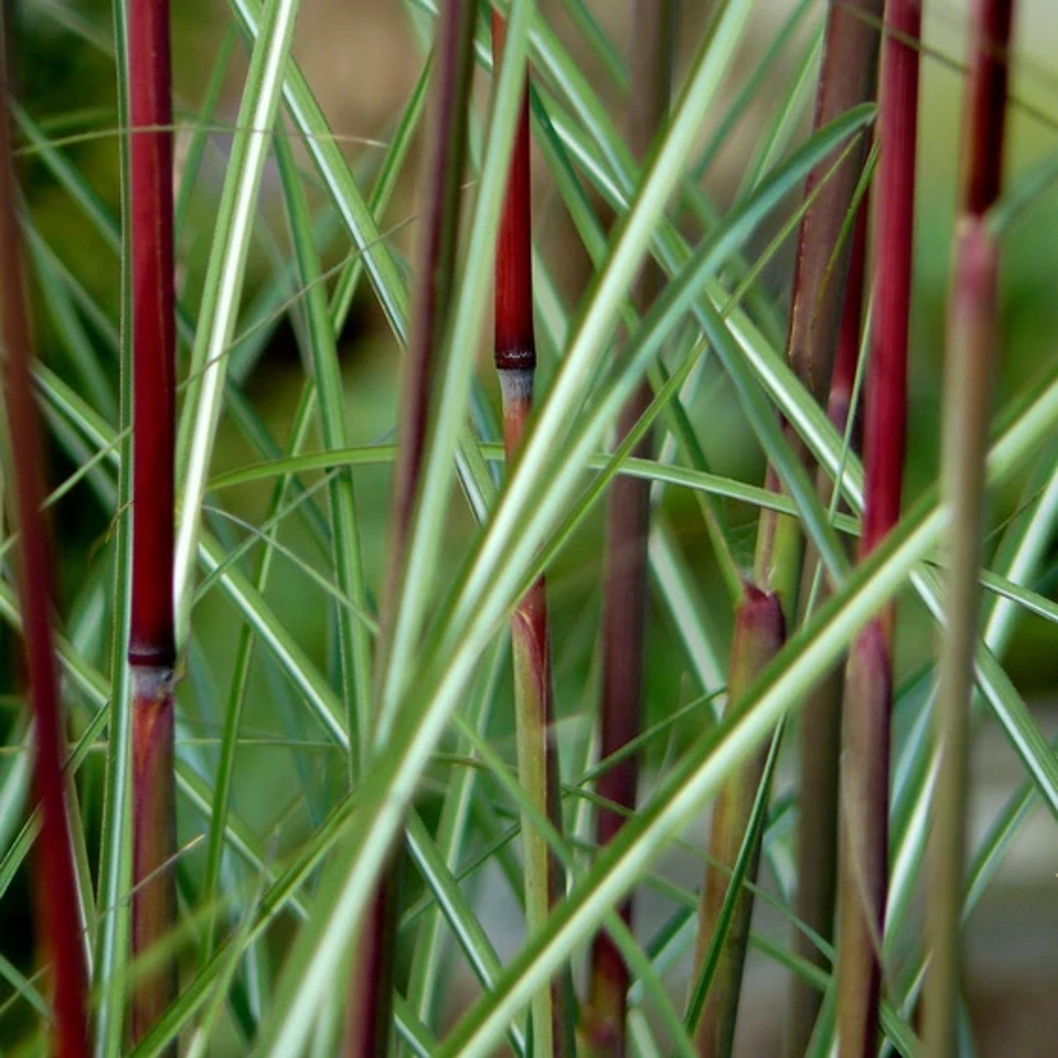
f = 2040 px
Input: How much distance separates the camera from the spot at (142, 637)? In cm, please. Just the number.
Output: 37.2
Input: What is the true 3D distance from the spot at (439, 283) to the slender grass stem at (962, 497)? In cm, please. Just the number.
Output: 8.6
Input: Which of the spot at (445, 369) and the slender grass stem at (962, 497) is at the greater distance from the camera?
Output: spot at (445, 369)
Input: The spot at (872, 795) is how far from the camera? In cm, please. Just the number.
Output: 36.8
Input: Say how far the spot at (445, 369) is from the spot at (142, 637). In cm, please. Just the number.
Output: 9.8
